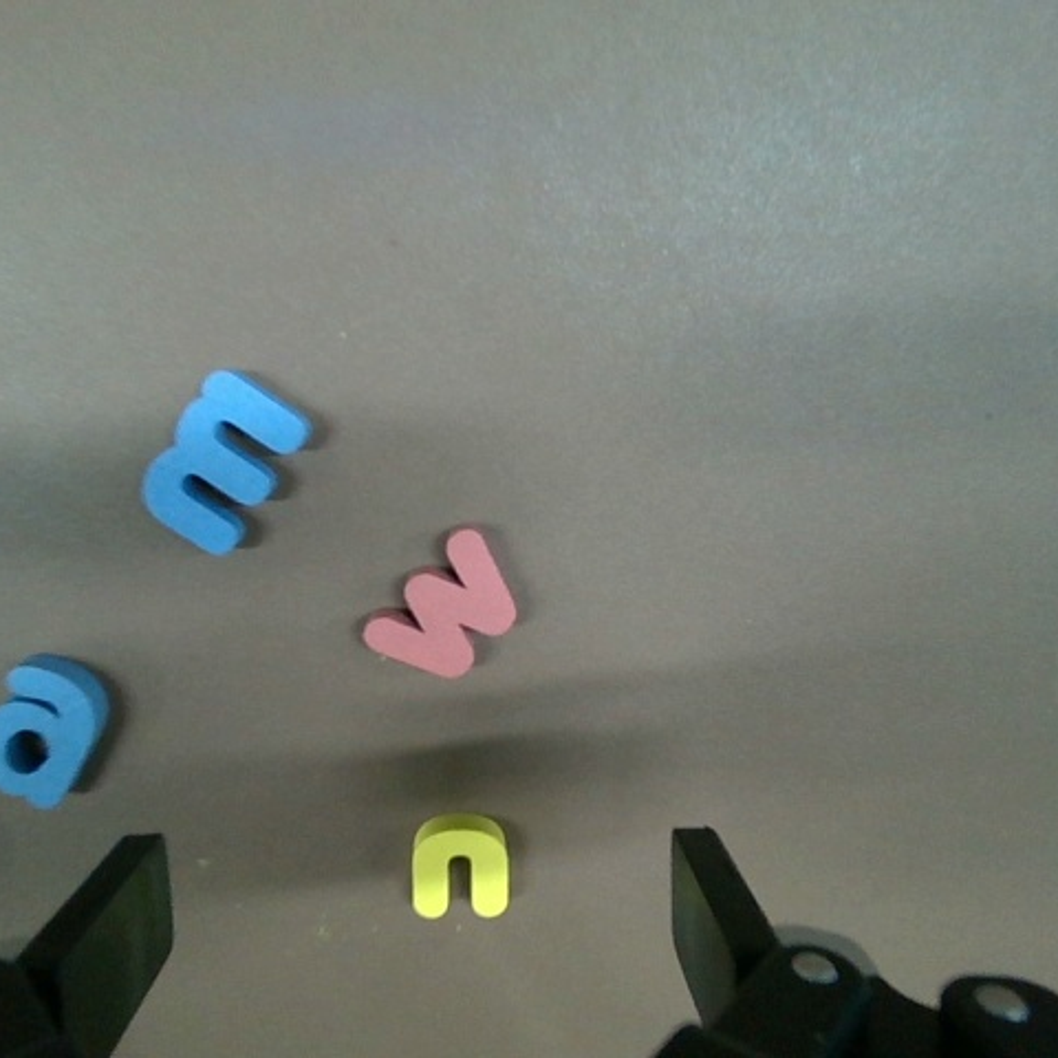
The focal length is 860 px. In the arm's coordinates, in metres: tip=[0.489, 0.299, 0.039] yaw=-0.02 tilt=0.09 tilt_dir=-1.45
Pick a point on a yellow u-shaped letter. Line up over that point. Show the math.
Yellow u-shaped letter: at (446, 838)
Spot straight below the gripper: (430, 739)
Offset right in the picture ≈ 0.003 m
Offset up in the picture ≈ -0.023 m
Picture right, in the arm's axes = (cos(yaw), sin(yaw)) = (cos(-0.02), sin(-0.02)) = (1.000, -0.020)
Picture up, in the arm's axes = (-sin(yaw), cos(yaw)) = (0.020, 1.000)
Move = offset right · picture right + offset up · picture up = 0.003 · (1.000, -0.020) + (-0.023) · (0.020, 1.000) = (0.003, -0.023) m
Target = tip + move = (0.489, 0.299) + (0.003, -0.023) = (0.492, 0.276) m
Length of the move = √(0.003² + (-0.023)²) = 0.023 m
Lined up already (within 0.02 m)? 0.023 ≥ 0.02, so no
